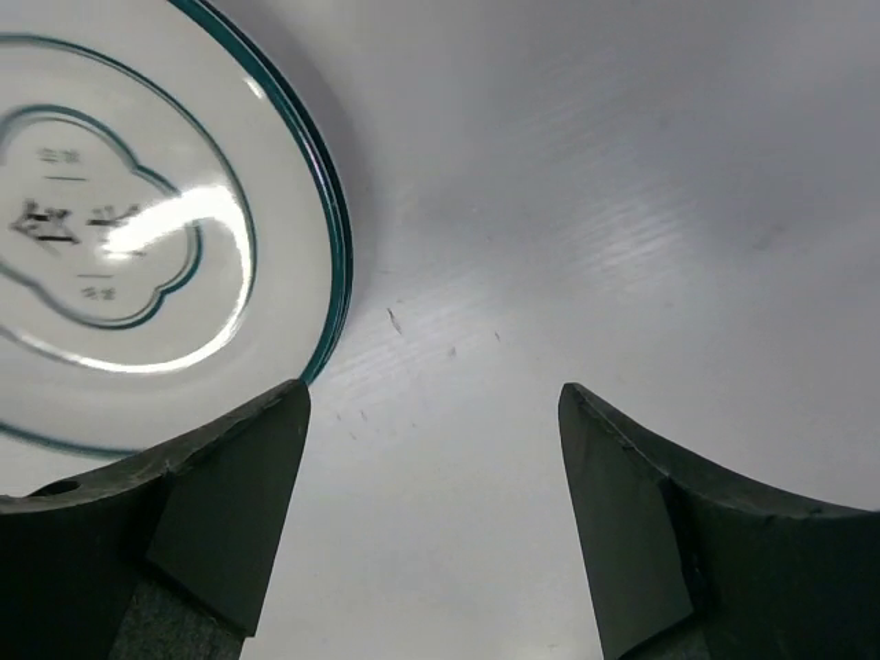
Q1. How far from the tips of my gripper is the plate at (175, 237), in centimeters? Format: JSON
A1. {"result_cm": 11.0}

